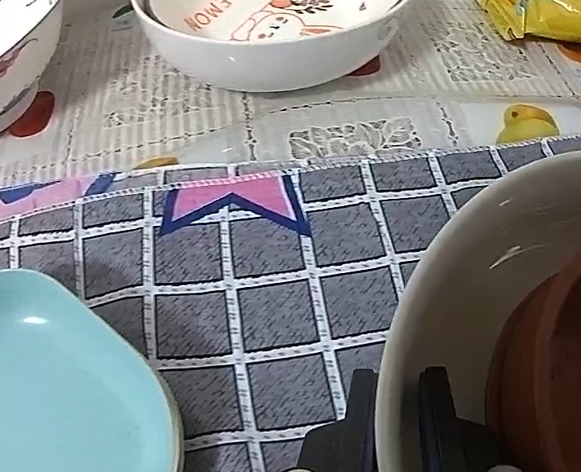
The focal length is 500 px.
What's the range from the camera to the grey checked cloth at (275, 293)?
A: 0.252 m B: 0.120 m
A
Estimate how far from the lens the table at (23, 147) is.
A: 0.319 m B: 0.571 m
A
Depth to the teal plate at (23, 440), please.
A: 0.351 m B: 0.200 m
B
